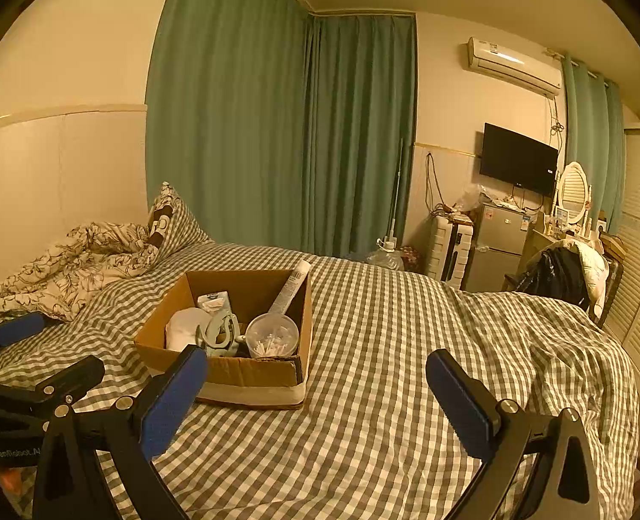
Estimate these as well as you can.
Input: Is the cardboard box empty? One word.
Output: No
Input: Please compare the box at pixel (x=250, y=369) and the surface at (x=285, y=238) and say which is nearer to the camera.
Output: box at pixel (x=250, y=369)
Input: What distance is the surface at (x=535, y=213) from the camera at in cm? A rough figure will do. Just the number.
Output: 161
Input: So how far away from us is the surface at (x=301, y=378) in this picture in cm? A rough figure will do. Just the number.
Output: 28
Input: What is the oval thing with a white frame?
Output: A vanity mirror
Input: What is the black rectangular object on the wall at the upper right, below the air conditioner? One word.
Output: Television
